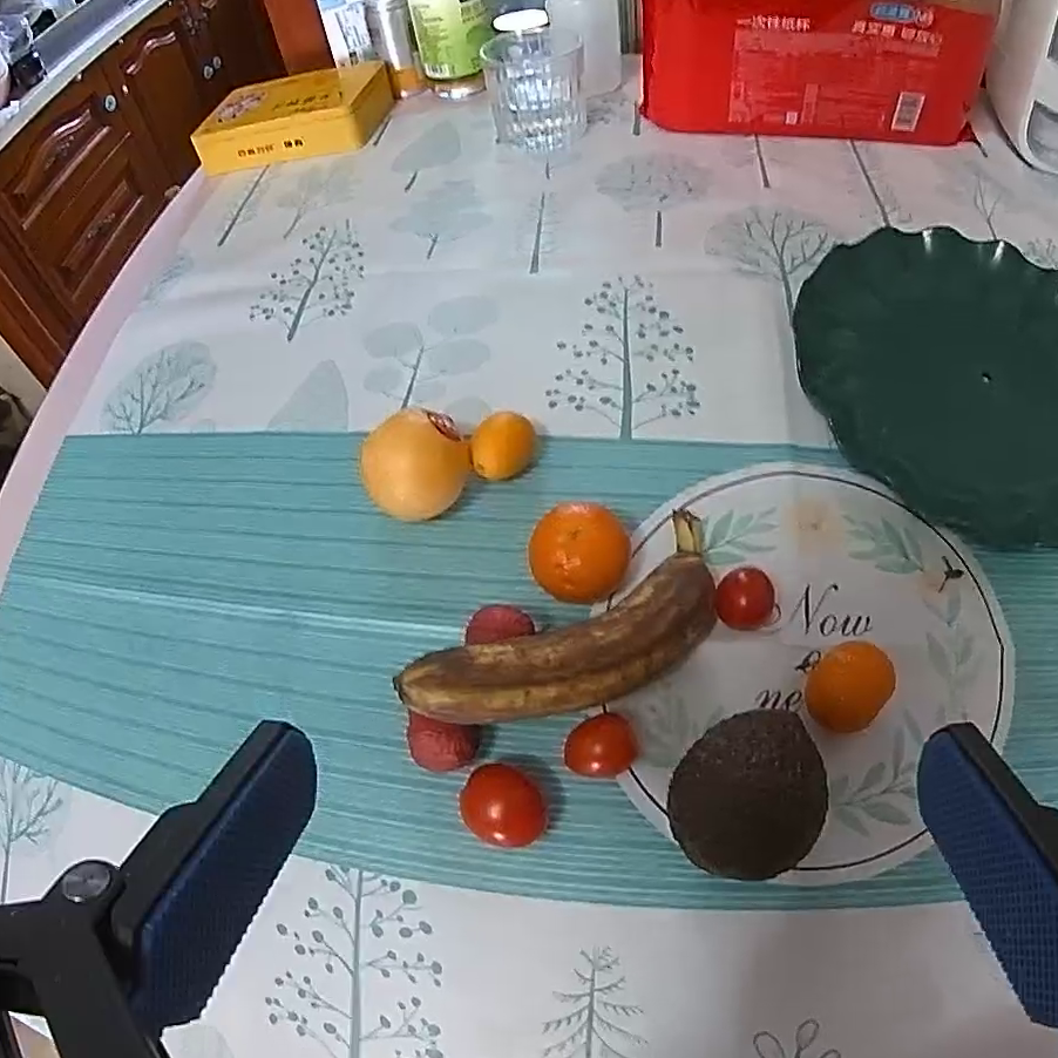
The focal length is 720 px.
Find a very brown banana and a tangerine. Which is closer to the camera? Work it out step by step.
Very brown banana: at (561, 658), depth: about 27.6 cm
Tangerine: at (578, 549), depth: about 31.2 cm
Comparison: 27.6 < 31.2
Closer to the camera: very brown banana
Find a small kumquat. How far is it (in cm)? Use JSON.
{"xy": [504, 443], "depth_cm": 35.3}
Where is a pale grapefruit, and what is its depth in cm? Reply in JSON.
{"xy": [414, 465], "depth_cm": 32.9}
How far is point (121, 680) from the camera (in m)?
0.323
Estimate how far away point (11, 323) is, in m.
0.943
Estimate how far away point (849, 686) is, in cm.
27.4
